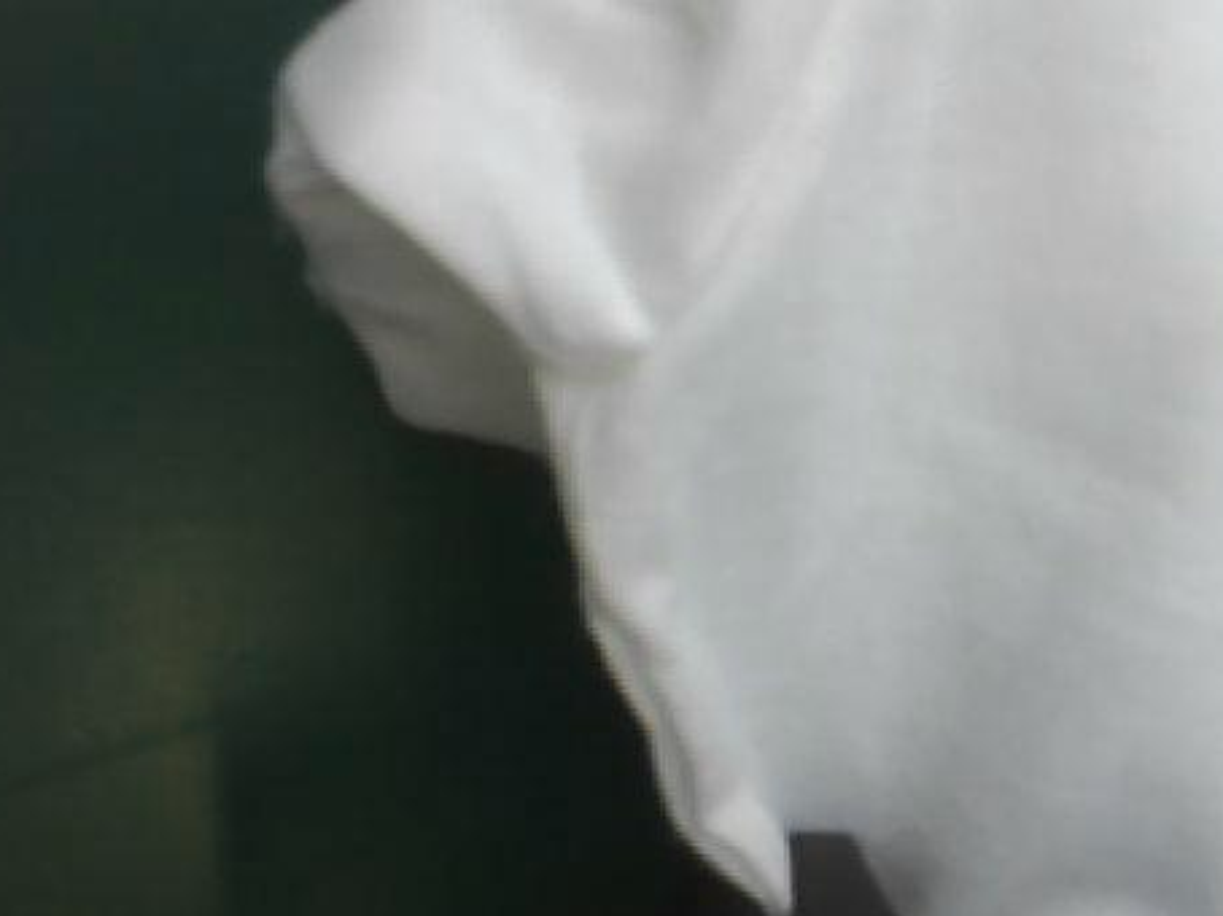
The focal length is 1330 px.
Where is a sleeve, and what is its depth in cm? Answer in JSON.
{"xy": [534, 173], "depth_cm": 11.4}
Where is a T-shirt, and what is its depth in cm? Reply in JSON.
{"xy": [1092, 445], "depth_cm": 12.6}
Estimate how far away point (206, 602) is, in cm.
12.2
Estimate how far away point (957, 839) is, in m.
0.128
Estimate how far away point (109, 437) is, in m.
0.119
